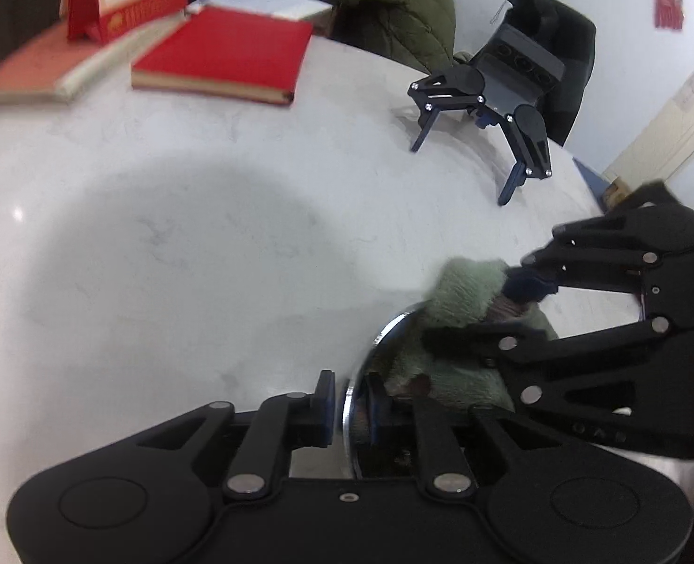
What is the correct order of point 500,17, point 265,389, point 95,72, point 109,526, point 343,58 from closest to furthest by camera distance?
point 109,526 < point 265,389 < point 95,72 < point 343,58 < point 500,17

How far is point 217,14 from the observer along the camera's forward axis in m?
0.363

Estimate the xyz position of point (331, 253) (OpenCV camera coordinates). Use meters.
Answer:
(-0.011, -0.020, 0.238)

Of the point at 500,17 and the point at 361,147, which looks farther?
the point at 500,17

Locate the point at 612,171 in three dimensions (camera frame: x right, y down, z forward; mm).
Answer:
(1912, -831, 1908)

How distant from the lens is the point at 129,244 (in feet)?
0.630

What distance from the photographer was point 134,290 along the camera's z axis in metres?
0.179

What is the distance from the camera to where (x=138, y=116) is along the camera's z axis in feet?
0.824

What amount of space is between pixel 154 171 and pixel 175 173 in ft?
0.057

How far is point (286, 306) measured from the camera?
20.7 centimetres

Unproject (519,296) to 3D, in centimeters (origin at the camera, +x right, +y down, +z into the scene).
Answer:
(8.3, 0.6, 15.4)

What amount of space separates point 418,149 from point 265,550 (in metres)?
0.363

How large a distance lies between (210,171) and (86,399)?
0.181 metres

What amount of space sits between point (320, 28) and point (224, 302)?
1.996 ft

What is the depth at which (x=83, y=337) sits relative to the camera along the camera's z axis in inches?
6.08

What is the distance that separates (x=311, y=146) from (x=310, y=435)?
259 mm

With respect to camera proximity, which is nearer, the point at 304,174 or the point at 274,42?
the point at 304,174

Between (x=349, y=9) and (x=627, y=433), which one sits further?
(x=349, y=9)

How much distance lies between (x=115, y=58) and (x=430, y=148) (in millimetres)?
372

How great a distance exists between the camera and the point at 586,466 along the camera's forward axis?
0.167 ft

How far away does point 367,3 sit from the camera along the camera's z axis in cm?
77.3

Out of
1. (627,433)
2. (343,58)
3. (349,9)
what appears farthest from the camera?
(349,9)

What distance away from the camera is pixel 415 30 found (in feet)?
2.720
